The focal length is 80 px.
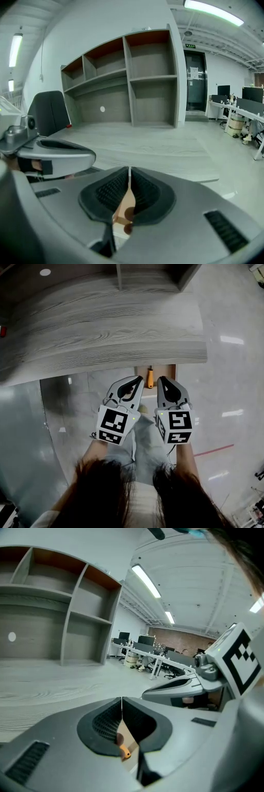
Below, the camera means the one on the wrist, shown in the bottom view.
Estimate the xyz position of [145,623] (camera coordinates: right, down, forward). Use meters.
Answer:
(0.904, -2.410, 4.876)

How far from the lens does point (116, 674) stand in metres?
0.403

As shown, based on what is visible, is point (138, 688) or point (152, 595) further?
point (152, 595)

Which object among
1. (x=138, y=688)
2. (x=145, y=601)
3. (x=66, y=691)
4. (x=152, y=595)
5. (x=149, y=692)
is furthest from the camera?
(x=145, y=601)

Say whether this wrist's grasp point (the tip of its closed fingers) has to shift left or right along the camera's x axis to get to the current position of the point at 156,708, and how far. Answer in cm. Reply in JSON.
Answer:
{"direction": "right", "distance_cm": 3.4}

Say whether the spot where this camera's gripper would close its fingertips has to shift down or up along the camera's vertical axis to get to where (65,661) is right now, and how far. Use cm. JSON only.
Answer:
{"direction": "up", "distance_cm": 4.6}

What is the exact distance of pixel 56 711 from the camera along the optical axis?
0.102 meters

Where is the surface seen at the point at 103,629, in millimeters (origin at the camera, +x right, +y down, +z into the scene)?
(-188, -212, 488)

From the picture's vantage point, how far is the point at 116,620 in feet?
11.031

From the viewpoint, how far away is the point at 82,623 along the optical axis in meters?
0.398

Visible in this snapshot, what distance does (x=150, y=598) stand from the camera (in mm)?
2589

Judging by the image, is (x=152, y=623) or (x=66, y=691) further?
(x=152, y=623)

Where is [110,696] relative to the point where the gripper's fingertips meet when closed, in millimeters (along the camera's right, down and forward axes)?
(-57, 63, 118)

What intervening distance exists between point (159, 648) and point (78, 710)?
264.2cm

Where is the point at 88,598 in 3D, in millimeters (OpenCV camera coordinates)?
(-264, -391, 366)

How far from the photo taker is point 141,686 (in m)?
0.352

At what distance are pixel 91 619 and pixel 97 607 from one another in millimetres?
132

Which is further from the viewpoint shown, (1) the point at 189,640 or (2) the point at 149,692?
(1) the point at 189,640

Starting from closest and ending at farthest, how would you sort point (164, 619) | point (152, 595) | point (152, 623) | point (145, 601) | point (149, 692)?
1. point (149, 692)
2. point (152, 595)
3. point (145, 601)
4. point (164, 619)
5. point (152, 623)

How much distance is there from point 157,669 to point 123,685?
295.9cm

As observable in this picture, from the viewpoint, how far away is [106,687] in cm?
26.7

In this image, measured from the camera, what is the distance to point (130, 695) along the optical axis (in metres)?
0.261

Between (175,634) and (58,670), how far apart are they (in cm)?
542.3

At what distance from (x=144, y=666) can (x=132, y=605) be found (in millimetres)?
2979

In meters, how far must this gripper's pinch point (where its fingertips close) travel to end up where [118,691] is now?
0.171

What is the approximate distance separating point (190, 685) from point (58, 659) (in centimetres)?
55.3

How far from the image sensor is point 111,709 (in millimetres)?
76
